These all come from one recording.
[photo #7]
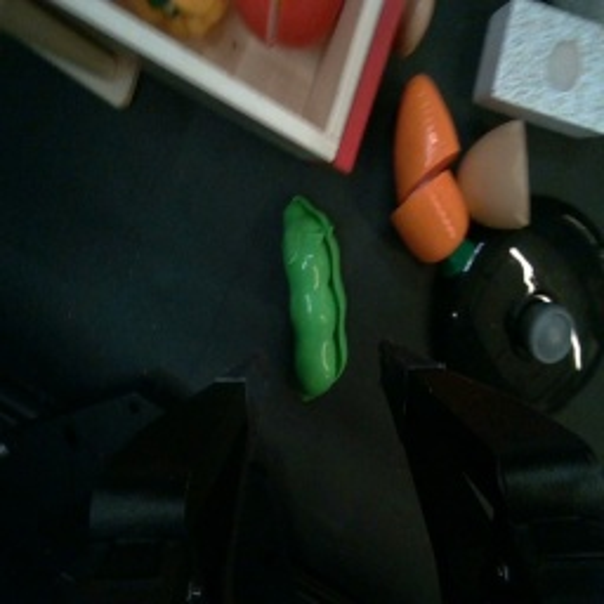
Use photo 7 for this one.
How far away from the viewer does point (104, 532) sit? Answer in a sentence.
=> Point (104, 532) sits 6.9 centimeters from the camera.
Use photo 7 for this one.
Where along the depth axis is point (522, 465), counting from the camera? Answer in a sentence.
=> The range from the camera to point (522, 465) is 7.1 centimeters.
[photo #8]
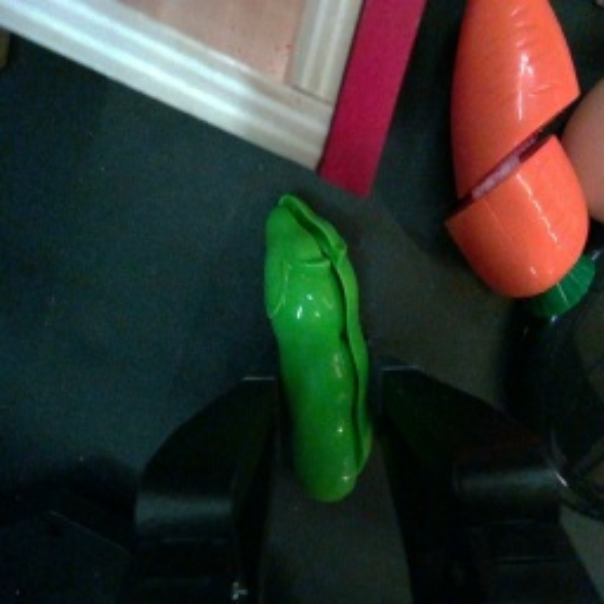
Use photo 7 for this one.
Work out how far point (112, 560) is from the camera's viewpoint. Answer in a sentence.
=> The picture puts point (112, 560) at a depth of 6.9 centimeters.
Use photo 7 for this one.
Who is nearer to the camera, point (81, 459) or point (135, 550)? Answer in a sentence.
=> The nearer to the camera, of point (81, 459) and point (135, 550), is point (135, 550).
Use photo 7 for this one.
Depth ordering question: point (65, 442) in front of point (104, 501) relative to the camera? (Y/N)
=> N
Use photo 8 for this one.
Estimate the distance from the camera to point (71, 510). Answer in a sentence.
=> Point (71, 510) lies at roughly 14.4 centimeters from the camera.
